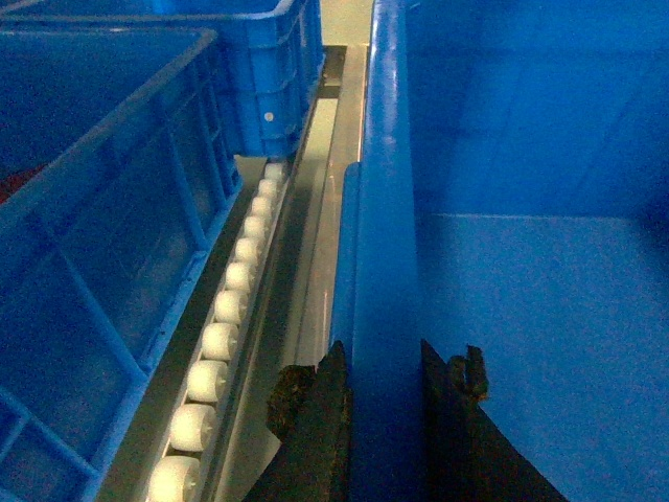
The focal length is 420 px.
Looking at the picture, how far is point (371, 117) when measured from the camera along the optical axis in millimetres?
145

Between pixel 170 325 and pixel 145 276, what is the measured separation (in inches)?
1.81

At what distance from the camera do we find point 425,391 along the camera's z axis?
81 millimetres

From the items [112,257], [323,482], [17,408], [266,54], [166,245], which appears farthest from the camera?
[266,54]

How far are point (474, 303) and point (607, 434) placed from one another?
10.2cm

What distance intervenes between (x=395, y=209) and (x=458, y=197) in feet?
0.67

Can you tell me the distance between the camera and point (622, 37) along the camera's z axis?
0.725ft

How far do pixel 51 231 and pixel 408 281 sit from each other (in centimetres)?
18.9

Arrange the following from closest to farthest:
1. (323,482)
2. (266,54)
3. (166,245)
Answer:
(323,482)
(166,245)
(266,54)

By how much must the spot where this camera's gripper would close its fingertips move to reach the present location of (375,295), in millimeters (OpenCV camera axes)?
(-1, -14, 2)

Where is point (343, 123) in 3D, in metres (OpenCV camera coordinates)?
(-0.002, -0.189, 0.585)

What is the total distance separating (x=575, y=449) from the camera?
22.7cm

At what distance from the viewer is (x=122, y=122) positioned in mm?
252

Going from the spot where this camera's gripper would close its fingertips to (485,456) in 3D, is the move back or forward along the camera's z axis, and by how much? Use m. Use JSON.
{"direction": "back", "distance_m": 0.034}

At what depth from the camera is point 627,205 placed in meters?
0.30

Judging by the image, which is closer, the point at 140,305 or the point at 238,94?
the point at 140,305

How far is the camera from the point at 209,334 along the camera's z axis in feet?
1.08

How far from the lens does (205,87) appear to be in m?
0.37

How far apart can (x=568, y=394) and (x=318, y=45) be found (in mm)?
626

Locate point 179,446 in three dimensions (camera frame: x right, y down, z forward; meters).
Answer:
(-0.109, 0.123, 0.277)

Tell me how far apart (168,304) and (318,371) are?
0.923 ft

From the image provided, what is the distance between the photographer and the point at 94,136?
22.9 cm

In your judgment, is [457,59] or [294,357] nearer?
[457,59]

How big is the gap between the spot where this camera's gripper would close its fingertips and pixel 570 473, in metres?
0.18

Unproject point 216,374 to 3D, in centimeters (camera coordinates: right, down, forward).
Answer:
(-9.3, 8.4, 30.8)

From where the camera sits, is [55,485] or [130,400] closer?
[55,485]

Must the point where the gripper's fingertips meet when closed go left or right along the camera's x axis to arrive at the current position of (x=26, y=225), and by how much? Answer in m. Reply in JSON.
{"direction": "left", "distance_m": 0.151}
